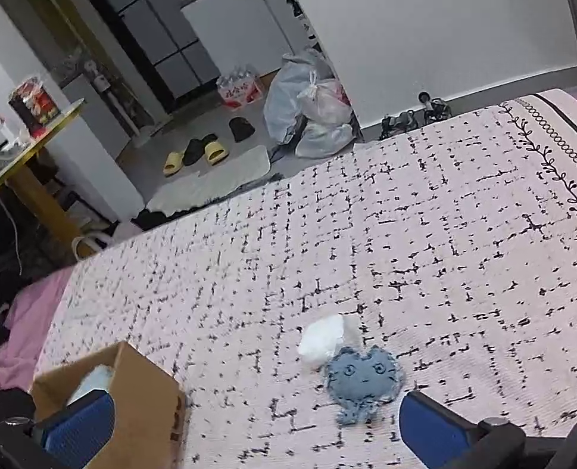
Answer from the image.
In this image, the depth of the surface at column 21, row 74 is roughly 152.7cm.
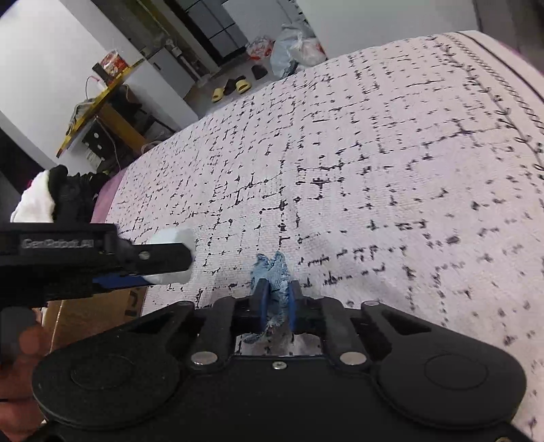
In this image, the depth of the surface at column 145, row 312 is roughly 24.3cm.
